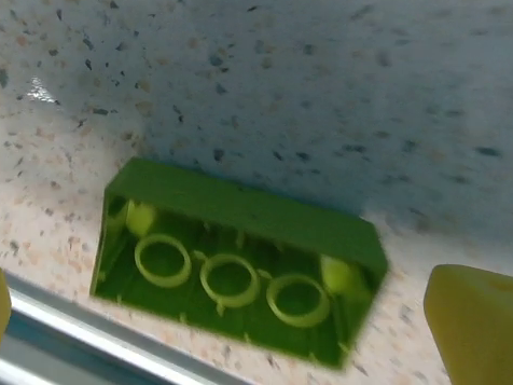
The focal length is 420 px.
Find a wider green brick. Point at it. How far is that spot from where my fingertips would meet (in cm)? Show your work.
Where the fingertips would meet: pixel (215, 287), depth ≈ 9.3 cm
Wider green brick: pixel (249, 265), depth ≈ 9.4 cm
Forward = object depth − fingertip depth = 9.4 − 9.3 = 0.1 cm
Right of the fingertips ≈ 0.7 cm
Down from the fingertips ≈ -0.4 cm
Straight-line distance = √(forward² + right² + down²) = √(0.1² + 0.7² + (-0.4)²) = 0.8 cm
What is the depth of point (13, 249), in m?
0.132
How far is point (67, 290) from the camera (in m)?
0.134
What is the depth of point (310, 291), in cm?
9.7
